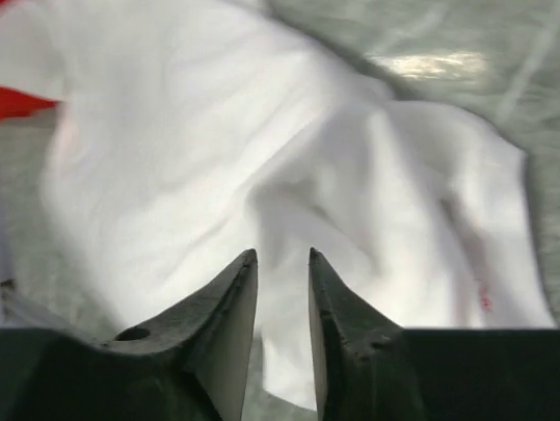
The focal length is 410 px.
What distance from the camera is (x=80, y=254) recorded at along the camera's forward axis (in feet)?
1.733

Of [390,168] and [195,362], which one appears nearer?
[195,362]

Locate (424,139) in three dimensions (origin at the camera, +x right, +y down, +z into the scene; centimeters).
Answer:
(8.6, -4.2, 24.0)

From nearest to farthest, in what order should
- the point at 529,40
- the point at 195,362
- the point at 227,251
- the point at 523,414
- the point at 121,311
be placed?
the point at 523,414
the point at 195,362
the point at 529,40
the point at 227,251
the point at 121,311

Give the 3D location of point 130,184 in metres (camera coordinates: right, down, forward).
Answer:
(-0.156, -0.027, 0.431)

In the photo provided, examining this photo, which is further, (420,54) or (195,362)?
(420,54)

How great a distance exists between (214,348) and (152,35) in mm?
353

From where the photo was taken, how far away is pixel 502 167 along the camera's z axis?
21.8cm

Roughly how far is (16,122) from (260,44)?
1.486ft

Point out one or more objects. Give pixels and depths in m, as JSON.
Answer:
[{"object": "rumpled cloth", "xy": [268, 130], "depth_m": 0.275}]

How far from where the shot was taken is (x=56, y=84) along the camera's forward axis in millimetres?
439

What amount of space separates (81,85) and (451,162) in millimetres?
394

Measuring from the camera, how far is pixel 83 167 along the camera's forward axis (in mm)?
479

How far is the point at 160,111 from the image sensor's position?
380mm

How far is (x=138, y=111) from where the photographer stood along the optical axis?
15.71 inches

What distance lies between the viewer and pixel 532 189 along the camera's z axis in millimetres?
215

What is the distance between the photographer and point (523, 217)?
218mm

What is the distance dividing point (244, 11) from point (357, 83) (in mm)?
107
